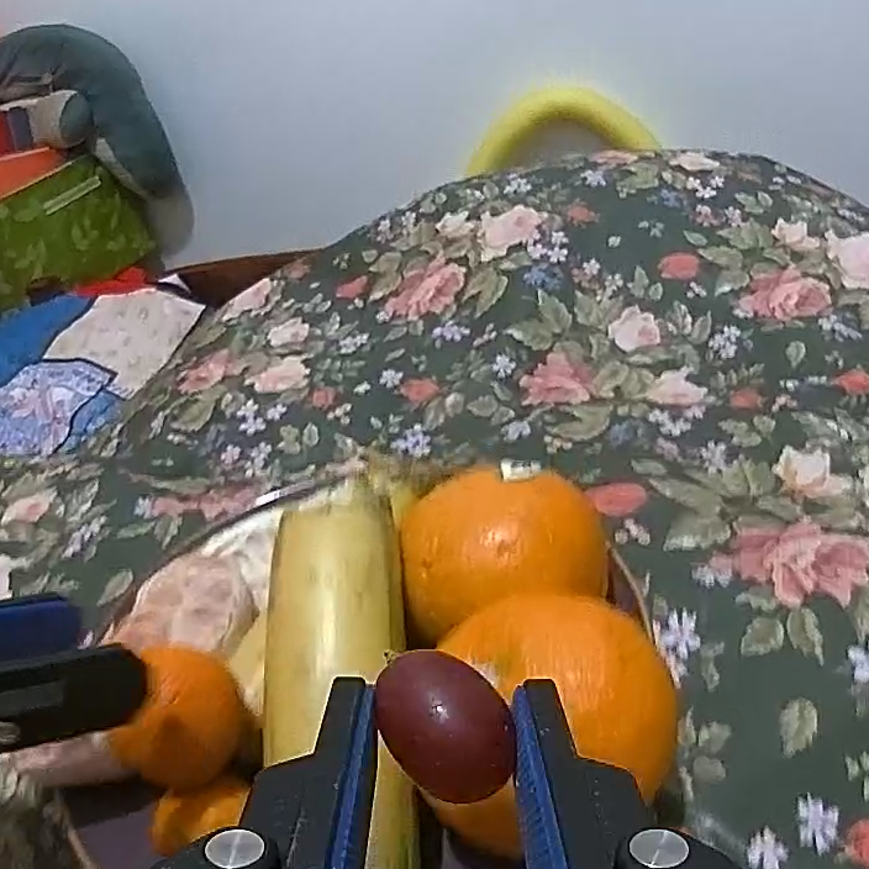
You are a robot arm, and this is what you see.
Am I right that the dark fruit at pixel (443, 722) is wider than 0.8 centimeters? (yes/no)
Yes.
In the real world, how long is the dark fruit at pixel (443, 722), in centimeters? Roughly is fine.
3 centimeters.
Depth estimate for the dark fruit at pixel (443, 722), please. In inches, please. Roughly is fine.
5 inches.
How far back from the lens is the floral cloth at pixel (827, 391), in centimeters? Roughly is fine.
36 centimeters.
